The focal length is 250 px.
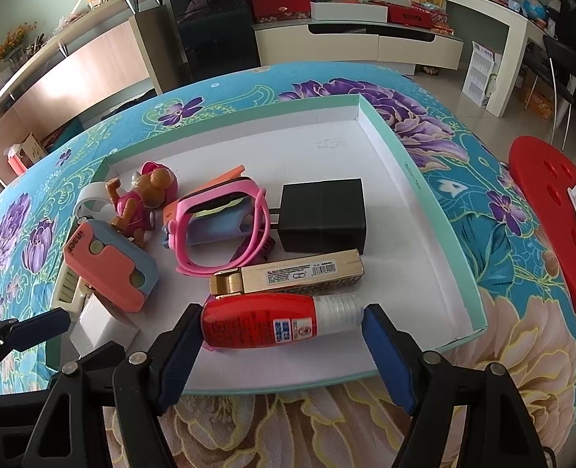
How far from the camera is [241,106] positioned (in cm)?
27.5

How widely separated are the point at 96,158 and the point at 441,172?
42.0 cm

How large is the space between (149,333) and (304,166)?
0.574 ft

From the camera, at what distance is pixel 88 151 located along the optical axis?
287 mm

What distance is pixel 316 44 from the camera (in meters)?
0.997

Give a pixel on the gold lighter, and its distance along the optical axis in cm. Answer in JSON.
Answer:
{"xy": [287, 277], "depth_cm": 12.5}

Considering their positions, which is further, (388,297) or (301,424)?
(388,297)

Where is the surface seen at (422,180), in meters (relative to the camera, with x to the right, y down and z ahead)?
(0.091, -0.036, 0.149)

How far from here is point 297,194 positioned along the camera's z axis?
0.502 ft

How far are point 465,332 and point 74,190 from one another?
1.419 feet

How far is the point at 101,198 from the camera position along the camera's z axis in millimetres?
168

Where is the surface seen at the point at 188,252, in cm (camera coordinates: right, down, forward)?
(-7.1, 1.3, 17.1)

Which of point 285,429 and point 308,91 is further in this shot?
point 308,91

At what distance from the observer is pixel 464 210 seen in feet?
0.536

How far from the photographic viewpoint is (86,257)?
12.4 centimetres

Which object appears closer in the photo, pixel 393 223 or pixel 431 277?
pixel 431 277

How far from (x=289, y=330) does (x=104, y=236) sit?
13.4 centimetres

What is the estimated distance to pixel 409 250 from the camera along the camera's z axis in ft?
0.503

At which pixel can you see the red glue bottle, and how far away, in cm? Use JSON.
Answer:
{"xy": [261, 321], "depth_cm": 10.2}
